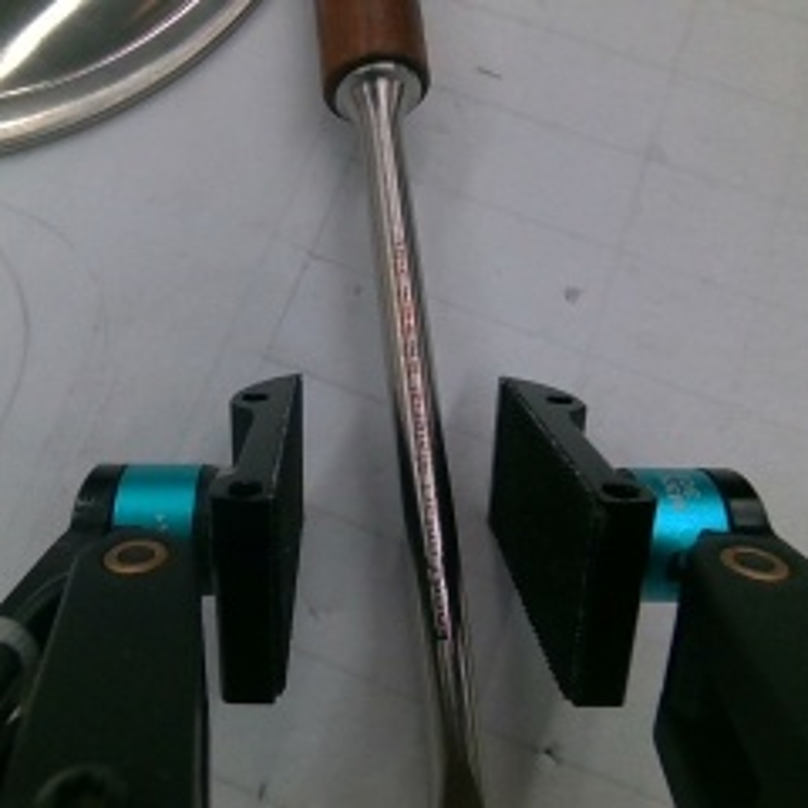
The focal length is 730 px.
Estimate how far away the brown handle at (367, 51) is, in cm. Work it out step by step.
Real size ~ 1.5 cm
Edges: (320, 56), (421, 46)
Apparent size = sqrt((421 - 320)**2 + (56 - 46)**2) = 101 px
Depth = focal length * real size / apparent size = 730 * 1.5 / 101 = 10.8 cm
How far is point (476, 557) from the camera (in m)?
0.107
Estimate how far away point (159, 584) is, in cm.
6.3
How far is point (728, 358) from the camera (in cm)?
11.5
